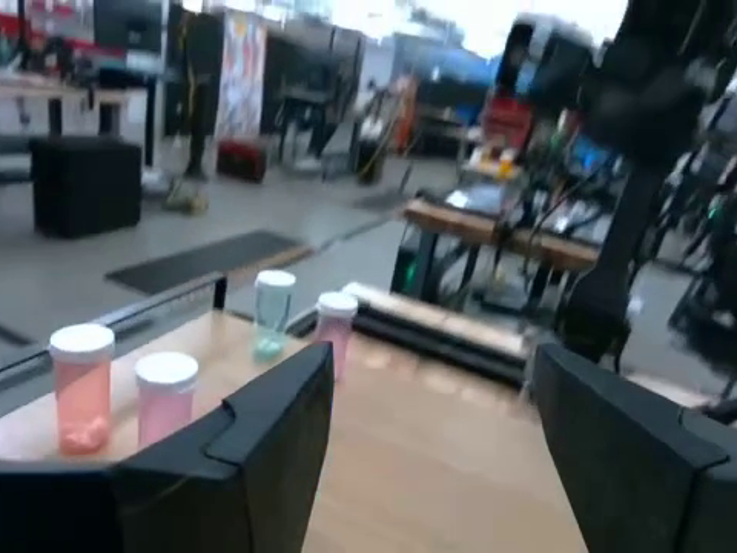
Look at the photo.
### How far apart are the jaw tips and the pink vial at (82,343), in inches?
7.8

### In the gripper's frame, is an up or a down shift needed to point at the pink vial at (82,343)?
down

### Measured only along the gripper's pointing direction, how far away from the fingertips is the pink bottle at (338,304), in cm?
20.8

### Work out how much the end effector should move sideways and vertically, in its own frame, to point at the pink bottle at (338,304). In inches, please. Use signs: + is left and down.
[2.0, 2.9]

